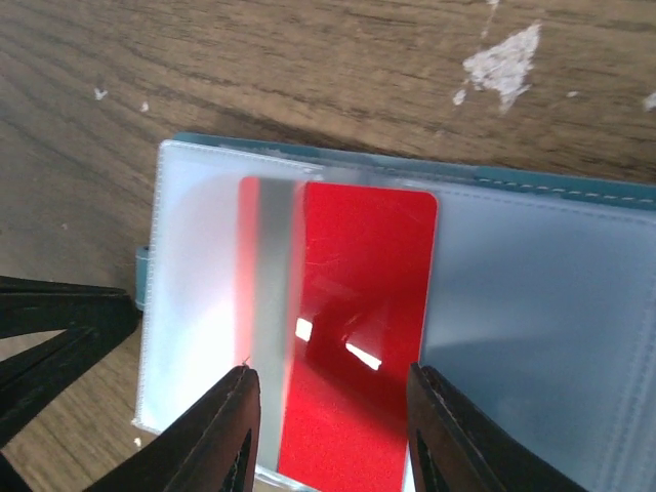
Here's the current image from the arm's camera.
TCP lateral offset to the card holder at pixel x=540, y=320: Right 44 millimeters.
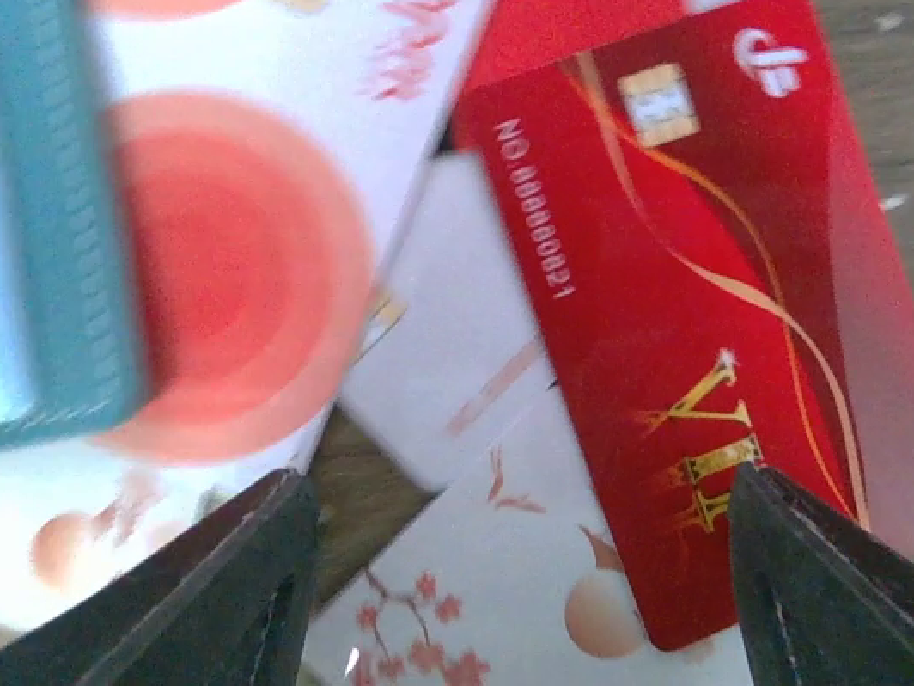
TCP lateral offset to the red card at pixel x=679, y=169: Right 21 millimeters.
